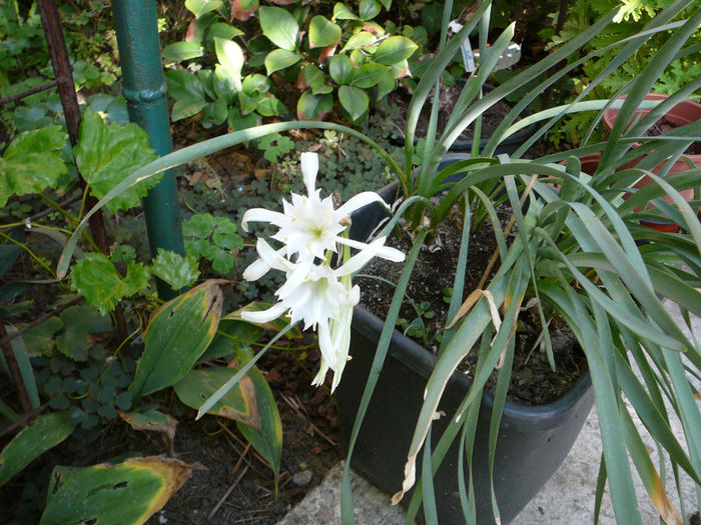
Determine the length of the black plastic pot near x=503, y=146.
about 21.6 centimetres
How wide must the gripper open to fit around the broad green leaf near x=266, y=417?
about 4.8 centimetres
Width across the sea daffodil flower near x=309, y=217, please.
about 10.4 centimetres
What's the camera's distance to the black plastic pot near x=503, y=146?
about 150.7 centimetres
